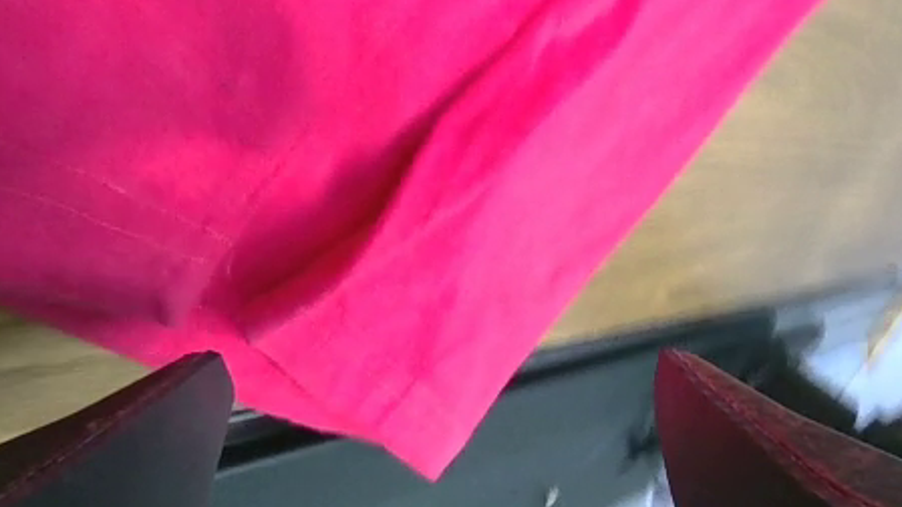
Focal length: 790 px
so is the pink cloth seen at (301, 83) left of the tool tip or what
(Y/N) Y
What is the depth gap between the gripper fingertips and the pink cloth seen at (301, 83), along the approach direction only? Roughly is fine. 2 inches
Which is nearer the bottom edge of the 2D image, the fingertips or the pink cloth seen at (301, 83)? the fingertips
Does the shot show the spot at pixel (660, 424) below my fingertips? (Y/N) Y
